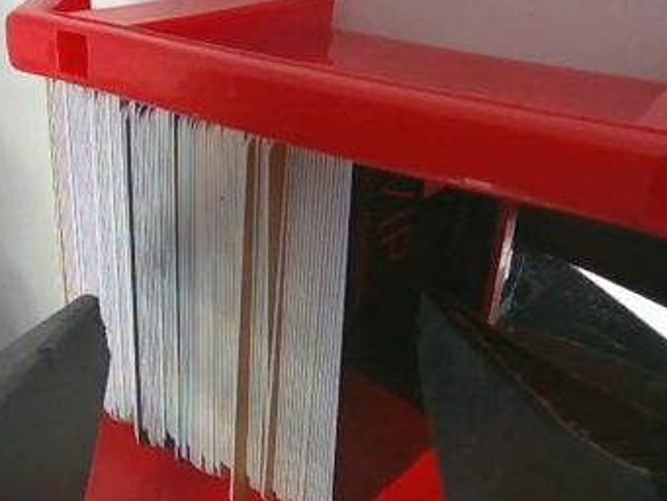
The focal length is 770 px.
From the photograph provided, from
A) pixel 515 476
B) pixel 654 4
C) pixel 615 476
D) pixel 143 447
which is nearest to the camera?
pixel 615 476

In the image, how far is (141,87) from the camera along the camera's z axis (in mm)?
112

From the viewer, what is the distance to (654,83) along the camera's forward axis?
0.148 m

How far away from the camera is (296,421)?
5.98 inches

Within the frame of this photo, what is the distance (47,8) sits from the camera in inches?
4.91

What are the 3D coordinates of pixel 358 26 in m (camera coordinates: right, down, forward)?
(0.006, -0.052, 0.176)

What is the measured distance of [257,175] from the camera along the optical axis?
5.27 inches

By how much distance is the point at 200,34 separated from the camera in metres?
0.128

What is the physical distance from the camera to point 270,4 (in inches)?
5.87

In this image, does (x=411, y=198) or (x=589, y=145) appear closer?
(x=589, y=145)

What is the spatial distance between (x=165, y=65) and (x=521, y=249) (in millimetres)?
82

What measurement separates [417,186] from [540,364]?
4.2 cm

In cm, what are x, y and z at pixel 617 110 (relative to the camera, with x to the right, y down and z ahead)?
(4.8, -2.4, 13.4)

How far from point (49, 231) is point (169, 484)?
0.436ft

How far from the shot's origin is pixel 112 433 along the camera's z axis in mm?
186

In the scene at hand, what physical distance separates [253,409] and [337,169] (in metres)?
0.059

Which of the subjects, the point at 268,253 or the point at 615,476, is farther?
the point at 268,253

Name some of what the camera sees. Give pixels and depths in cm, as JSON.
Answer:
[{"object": "red bin", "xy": [525, 132], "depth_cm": 8.8}, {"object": "credit cards", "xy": [200, 308], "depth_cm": 15.4}]
